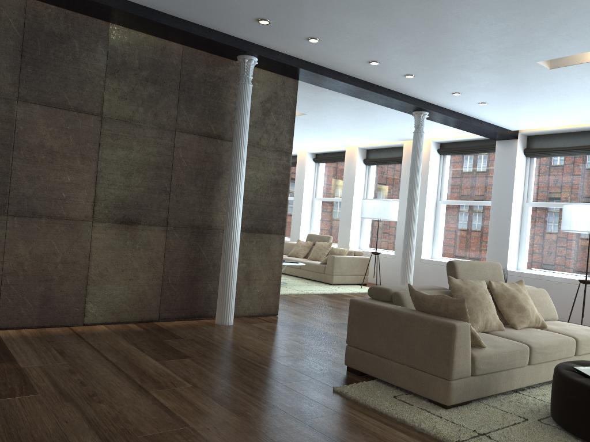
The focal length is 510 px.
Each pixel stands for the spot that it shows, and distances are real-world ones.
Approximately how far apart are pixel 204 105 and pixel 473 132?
4838mm

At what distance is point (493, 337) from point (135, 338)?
9.98 feet

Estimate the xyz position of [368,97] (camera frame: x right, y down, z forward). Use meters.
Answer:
(0.97, -1.63, 6.76)

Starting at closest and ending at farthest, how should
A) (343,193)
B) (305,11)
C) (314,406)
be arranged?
(314,406) < (305,11) < (343,193)

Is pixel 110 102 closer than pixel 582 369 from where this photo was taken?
No

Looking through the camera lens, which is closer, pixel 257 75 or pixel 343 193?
pixel 257 75

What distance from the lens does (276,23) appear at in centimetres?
477

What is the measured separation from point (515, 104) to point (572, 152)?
1995 millimetres

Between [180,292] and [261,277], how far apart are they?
104cm

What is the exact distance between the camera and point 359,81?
20.7 ft

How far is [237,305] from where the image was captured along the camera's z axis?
5900mm

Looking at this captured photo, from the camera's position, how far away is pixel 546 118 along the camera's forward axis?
7450 mm

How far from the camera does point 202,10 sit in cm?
461

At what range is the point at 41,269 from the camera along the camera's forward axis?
4614 millimetres

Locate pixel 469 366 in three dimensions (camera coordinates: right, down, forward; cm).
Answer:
(118, 99, 345)

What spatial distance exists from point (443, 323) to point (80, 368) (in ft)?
8.33

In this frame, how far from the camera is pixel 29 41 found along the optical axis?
4.46m

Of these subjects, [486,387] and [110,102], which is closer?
[486,387]

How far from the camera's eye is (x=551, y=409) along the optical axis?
11.0 feet

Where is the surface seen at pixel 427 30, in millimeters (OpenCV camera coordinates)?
(1201, -1728, 4622)

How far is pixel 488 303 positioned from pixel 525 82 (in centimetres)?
296

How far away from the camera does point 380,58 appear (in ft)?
18.1

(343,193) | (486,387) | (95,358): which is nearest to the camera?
(486,387)
